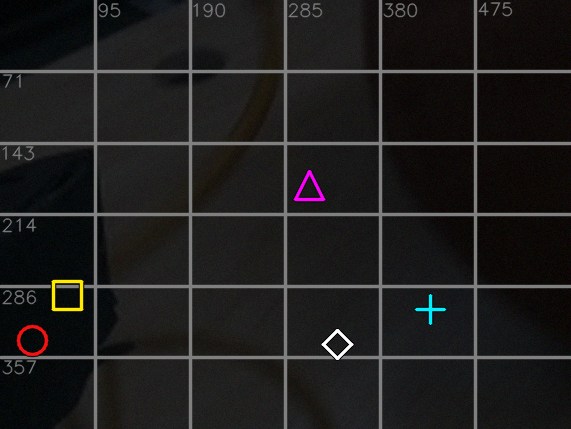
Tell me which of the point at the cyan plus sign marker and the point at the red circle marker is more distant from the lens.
The point at the cyan plus sign marker

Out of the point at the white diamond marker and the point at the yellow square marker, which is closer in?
The point at the yellow square marker

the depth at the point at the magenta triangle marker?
41 cm

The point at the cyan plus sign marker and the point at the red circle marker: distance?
27 cm

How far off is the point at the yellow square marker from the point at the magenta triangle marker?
32 cm

